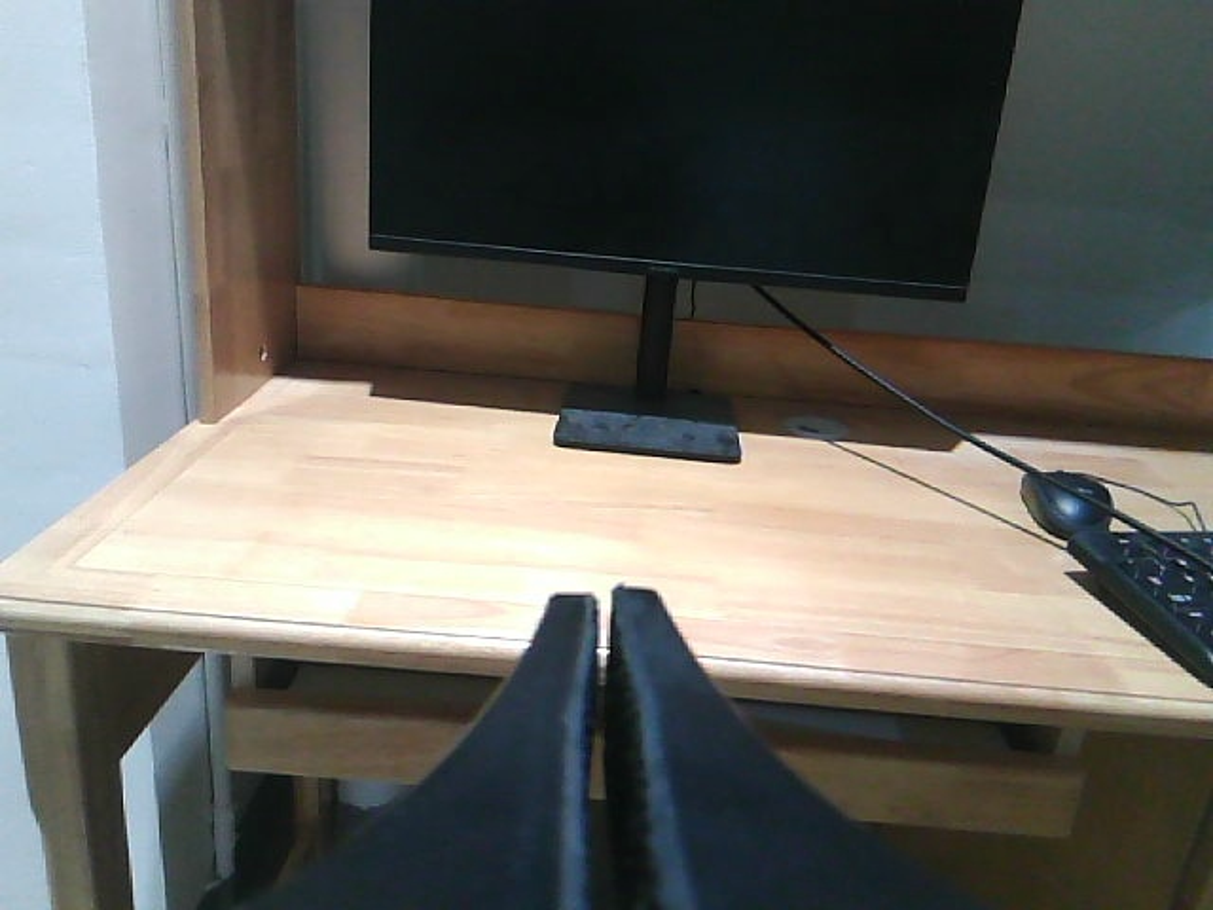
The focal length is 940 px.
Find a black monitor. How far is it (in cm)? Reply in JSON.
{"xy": [692, 133], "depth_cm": 82.6}
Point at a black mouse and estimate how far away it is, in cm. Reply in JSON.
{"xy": [1066, 501], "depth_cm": 76.6}
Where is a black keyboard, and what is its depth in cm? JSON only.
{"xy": [1157, 590], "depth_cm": 62.5}
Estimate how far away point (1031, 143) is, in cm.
100.2
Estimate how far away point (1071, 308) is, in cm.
106.6
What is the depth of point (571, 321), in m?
1.018
